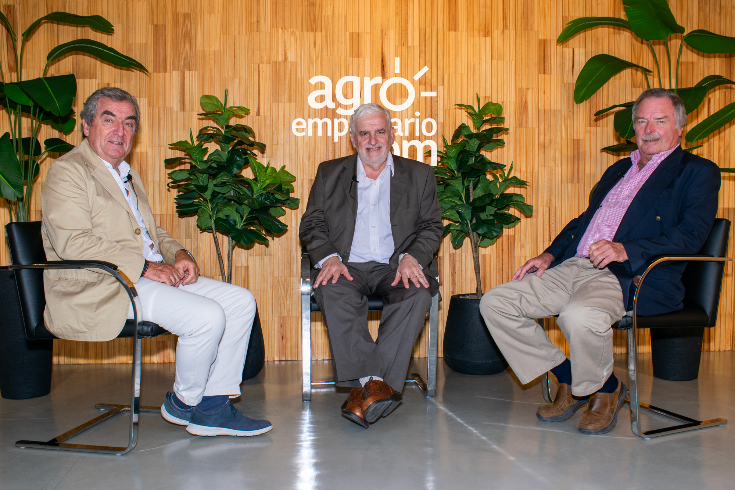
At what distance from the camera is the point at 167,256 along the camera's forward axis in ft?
8.41

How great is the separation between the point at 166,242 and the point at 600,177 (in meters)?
2.79

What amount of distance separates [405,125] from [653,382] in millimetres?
2105

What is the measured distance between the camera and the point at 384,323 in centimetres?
251

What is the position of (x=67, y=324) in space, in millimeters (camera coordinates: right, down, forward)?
(-1137, 300, 2082)

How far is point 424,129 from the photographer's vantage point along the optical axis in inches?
141

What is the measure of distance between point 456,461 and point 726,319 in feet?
9.12

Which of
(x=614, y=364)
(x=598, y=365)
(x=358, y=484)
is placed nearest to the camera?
(x=358, y=484)

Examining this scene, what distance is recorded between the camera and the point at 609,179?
2736 millimetres

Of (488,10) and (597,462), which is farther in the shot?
(488,10)

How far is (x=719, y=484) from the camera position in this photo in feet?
6.00

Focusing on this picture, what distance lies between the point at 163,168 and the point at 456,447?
8.11 ft

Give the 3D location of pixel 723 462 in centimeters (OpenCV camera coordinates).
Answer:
(130, 79, 200)

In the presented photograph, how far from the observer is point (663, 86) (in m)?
3.73

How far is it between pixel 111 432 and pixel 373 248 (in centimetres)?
145

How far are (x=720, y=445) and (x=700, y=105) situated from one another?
248cm

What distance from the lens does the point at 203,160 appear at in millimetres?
3199

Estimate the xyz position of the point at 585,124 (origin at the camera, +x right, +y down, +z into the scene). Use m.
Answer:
(1.47, -0.81, 3.71)

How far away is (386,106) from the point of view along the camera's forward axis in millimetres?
3547

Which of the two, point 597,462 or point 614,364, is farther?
point 614,364

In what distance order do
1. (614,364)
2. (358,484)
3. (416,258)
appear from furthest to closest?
(614,364), (416,258), (358,484)

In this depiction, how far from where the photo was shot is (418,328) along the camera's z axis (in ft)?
8.31

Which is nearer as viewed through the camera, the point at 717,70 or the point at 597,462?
the point at 597,462
